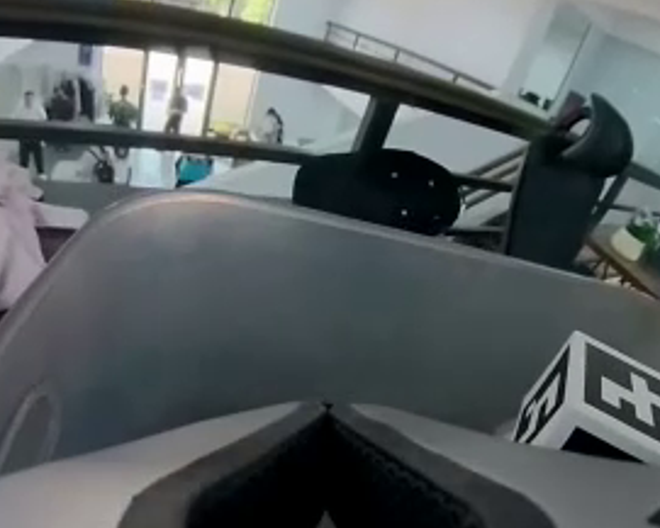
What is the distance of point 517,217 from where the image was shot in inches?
28.00

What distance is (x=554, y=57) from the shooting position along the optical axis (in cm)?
410.8

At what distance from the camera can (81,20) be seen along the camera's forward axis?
409 mm

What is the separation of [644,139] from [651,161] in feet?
0.973

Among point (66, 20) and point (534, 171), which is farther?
point (534, 171)

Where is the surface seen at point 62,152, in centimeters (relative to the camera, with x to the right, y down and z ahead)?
(-421.5, -167.3, 480.1)

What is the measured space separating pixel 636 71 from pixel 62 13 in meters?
5.764

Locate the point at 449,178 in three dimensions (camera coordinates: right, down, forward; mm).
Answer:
(216, -151, 633)

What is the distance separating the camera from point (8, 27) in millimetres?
365

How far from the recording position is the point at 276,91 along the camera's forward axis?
596.7cm

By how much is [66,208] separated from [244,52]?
14.76 inches

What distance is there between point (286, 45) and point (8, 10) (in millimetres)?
449

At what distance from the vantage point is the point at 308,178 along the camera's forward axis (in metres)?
0.613

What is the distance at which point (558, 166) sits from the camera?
72.3 cm

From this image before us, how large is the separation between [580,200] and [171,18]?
999 mm

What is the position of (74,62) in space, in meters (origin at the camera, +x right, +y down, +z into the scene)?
(-4.677, -3.579, 5.221)

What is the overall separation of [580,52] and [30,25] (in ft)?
18.845

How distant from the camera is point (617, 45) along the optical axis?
3.633 m

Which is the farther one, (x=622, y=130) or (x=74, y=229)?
(x=622, y=130)

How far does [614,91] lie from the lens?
384.2cm

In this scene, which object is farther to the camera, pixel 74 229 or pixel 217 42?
pixel 217 42
